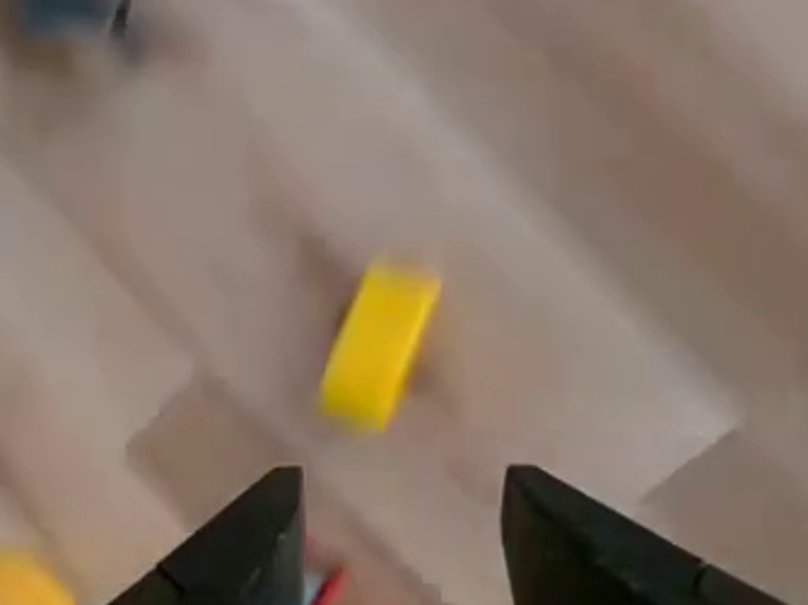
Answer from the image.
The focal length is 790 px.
For this image, determine the depth of the small yellow stapler near (x=382, y=341). (in m) Number only.
=> 0.18
